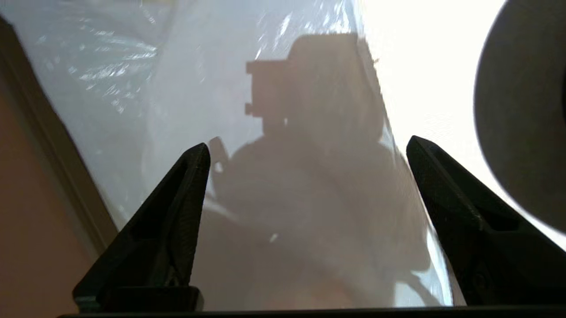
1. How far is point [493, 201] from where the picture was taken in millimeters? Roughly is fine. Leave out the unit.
86
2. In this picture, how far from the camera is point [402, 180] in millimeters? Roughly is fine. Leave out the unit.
268
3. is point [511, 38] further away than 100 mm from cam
yes
